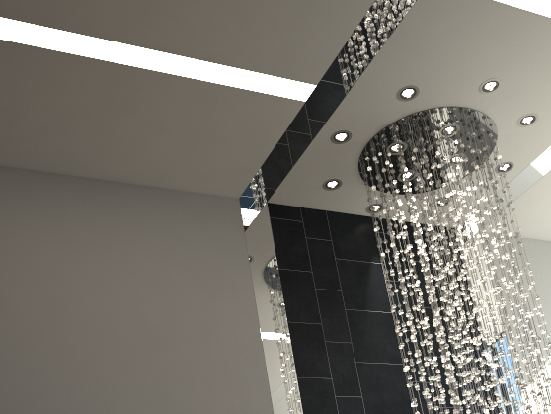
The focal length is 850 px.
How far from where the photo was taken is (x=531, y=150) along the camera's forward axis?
8510 mm

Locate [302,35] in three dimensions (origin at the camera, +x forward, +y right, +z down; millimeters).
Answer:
(6780, 205, -1214)

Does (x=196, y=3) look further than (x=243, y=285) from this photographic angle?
No

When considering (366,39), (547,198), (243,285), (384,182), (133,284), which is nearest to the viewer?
(366,39)

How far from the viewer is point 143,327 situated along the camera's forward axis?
7.22 m

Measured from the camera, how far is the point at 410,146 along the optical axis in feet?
26.7

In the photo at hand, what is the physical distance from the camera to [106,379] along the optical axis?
680cm

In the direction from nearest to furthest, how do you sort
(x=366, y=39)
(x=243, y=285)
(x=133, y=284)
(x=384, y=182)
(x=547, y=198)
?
(x=366, y=39)
(x=133, y=284)
(x=243, y=285)
(x=384, y=182)
(x=547, y=198)

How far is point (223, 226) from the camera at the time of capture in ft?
26.8

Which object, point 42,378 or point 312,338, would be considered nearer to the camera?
point 42,378

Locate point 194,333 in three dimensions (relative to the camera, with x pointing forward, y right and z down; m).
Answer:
(7.40, -0.71, 1.08)

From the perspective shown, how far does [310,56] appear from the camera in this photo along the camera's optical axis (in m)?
6.98

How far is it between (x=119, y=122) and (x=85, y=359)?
6.31 ft

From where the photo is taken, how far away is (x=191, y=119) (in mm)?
7375

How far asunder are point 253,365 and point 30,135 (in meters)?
2.61

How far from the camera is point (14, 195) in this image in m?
7.40

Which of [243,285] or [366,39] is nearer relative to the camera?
[366,39]

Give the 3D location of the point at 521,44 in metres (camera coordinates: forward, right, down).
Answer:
(7.23, 1.96, -1.24)

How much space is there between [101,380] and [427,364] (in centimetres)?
268

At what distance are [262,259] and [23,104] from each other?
2.49 metres

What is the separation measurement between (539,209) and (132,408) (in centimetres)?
514

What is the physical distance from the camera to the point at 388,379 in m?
8.03

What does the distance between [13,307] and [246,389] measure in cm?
203
